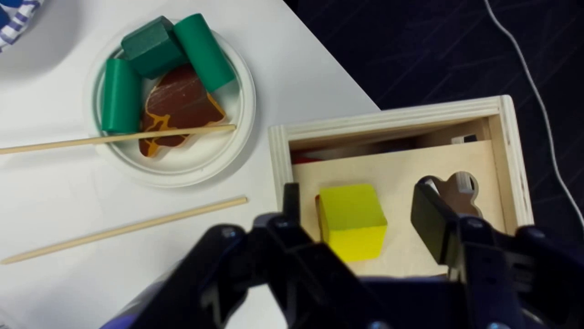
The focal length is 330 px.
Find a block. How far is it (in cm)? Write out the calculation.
Position in the image: (151, 46)
Endpoints: (129, 61), (176, 38)
Size in the image = √((176 - 129)² + (61 - 38)²) = 52 px
Real size ≈ 4.3 cm
Depth = focal length × real size / size in the image = 330 × 4.3 / 52 = 27.3 cm
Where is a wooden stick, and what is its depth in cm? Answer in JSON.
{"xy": [238, 201], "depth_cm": 31.5}
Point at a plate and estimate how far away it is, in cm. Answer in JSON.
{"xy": [185, 165], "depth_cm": 31.2}
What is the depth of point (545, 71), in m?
1.222
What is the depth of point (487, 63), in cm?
120.4
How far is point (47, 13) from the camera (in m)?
0.315
